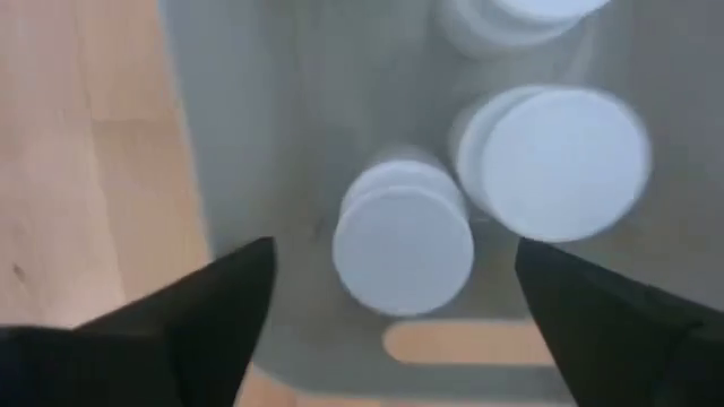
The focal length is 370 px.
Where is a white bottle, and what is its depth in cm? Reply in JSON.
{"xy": [551, 147], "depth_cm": 9.2}
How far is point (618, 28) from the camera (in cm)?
14.0
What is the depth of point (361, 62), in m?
0.156
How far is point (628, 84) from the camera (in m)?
0.145
